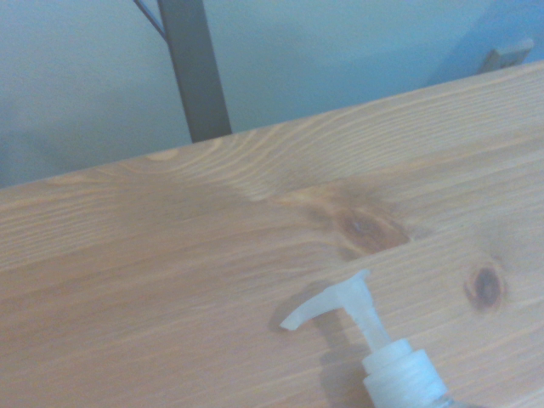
true distance the pump near (x=354, y=296) to the spot at pixel (x=284, y=33) (mm) = 495
true distance the spot at pixel (x=340, y=34) to the spot at pixel (x=235, y=252) (mm) = 525
true distance the spot at pixel (x=86, y=154) to the spot at pixel (x=190, y=154) (mm) = 480
true distance the spot at pixel (x=260, y=79) to the spot at pixel (x=141, y=192) (mm) = 490
the pump near (x=354, y=296) z distance from camera (mm) = 228
sensor-to-spot at pixel (x=235, y=252) distance (mm) = 242
the spot at pixel (x=190, y=154) camera depth (mm) = 265
